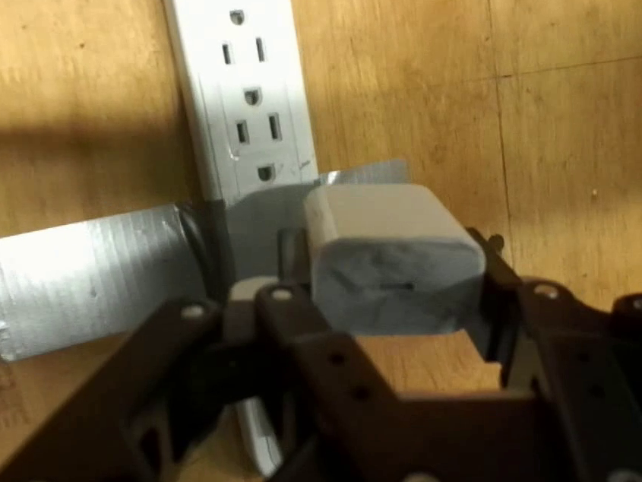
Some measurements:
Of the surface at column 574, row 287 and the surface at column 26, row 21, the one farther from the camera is the surface at column 574, row 287.
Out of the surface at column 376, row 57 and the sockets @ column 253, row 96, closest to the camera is the sockets @ column 253, row 96.
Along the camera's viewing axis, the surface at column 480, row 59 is 0.269 m out.
